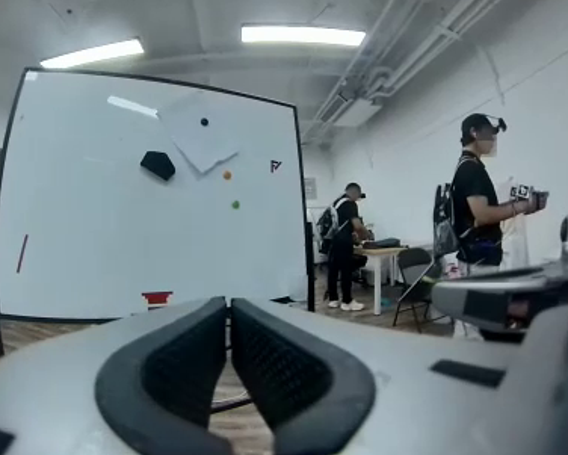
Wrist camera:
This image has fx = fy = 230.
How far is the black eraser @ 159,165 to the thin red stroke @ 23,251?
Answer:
0.53 meters.
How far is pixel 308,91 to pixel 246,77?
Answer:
1.22 meters.
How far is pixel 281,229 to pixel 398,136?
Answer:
3.44 meters.
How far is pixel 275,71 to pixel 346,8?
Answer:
1.37 meters.
